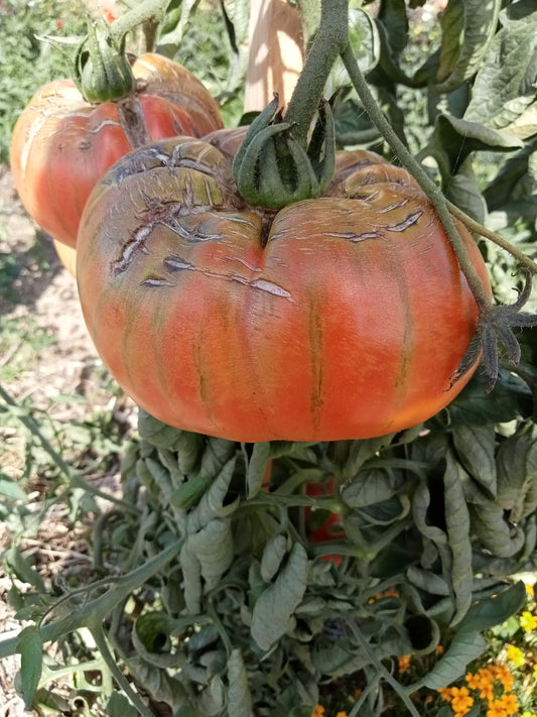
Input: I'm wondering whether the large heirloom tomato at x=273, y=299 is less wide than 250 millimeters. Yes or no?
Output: yes
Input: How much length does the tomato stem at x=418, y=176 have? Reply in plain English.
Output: Best guess, 87 millimeters.
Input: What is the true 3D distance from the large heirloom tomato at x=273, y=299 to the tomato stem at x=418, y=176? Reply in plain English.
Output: Looks like 56 millimeters.
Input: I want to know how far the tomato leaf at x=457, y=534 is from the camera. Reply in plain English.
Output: 407 millimeters or so.
